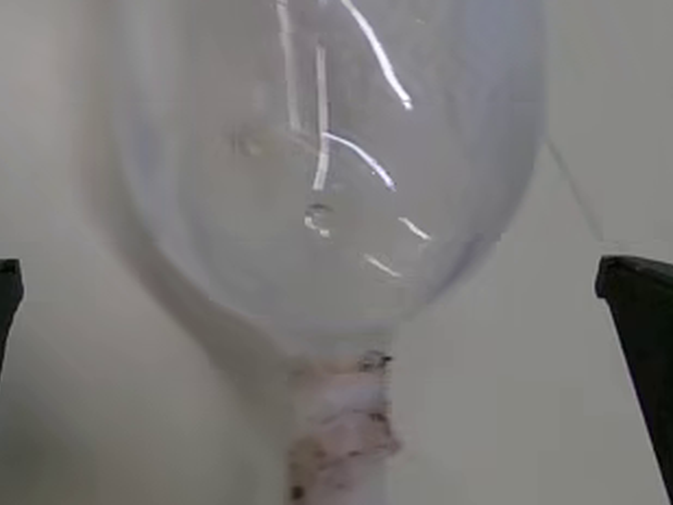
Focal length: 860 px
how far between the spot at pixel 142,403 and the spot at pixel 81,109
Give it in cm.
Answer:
5.3 cm
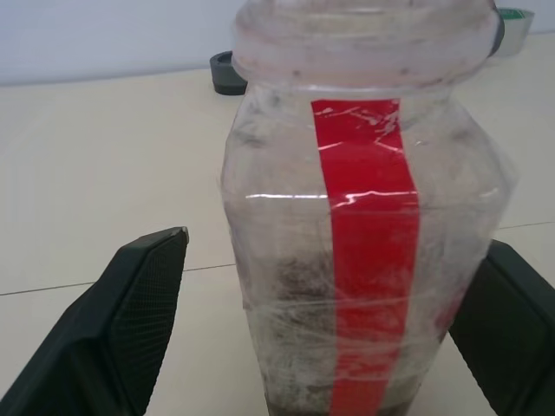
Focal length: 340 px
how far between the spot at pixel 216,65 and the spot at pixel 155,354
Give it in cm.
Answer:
37.4 cm
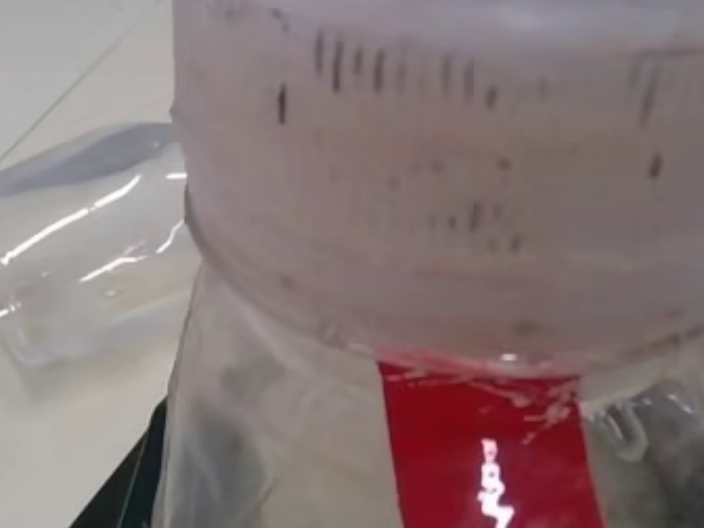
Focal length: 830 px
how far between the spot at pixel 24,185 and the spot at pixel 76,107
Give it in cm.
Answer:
19.1 cm
